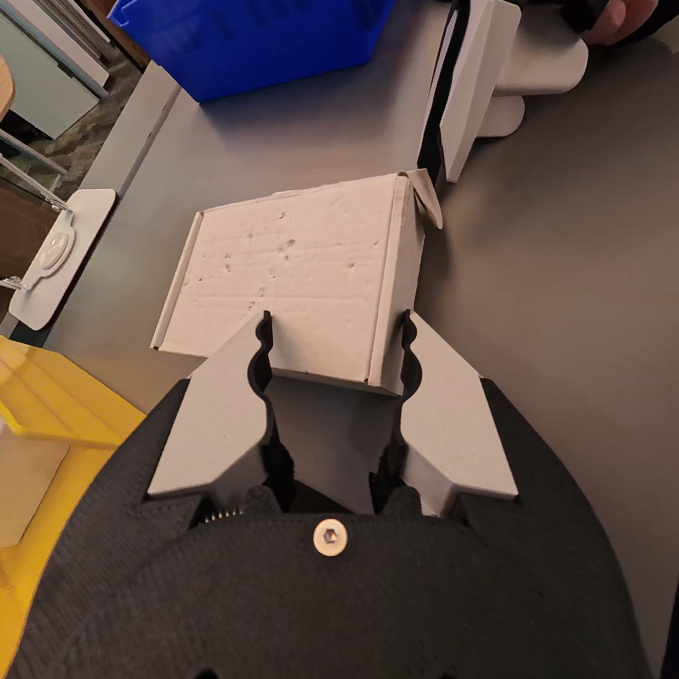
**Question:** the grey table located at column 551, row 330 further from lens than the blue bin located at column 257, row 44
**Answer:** No

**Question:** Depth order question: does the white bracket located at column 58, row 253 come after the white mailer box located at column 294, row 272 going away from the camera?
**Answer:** Yes

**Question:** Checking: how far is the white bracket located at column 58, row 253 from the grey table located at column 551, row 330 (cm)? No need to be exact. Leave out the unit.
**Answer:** 59

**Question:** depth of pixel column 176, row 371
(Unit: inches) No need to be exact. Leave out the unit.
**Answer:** 10

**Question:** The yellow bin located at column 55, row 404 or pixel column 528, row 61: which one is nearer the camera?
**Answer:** pixel column 528, row 61

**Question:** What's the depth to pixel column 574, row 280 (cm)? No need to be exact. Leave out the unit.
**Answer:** 15

